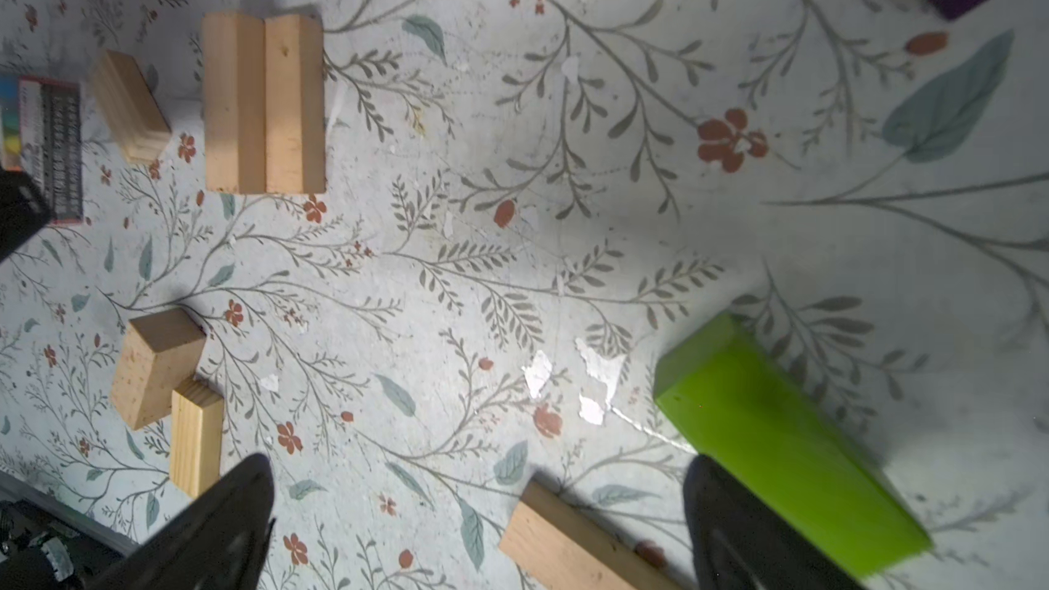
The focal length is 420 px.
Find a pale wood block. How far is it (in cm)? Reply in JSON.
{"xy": [231, 32], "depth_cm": 18.0}
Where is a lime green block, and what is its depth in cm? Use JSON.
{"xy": [732, 402], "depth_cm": 11.3}
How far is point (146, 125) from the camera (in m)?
0.241
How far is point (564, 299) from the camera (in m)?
0.160
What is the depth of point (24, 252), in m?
0.350
